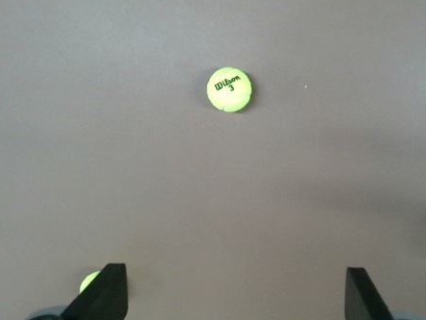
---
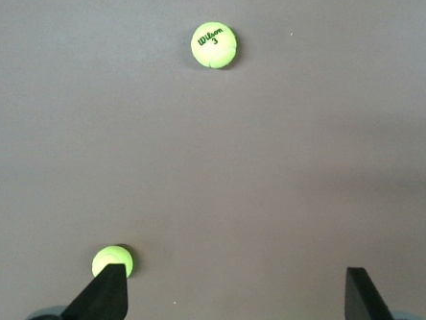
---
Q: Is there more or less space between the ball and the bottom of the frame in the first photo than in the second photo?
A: less
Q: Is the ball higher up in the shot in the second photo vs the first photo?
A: yes
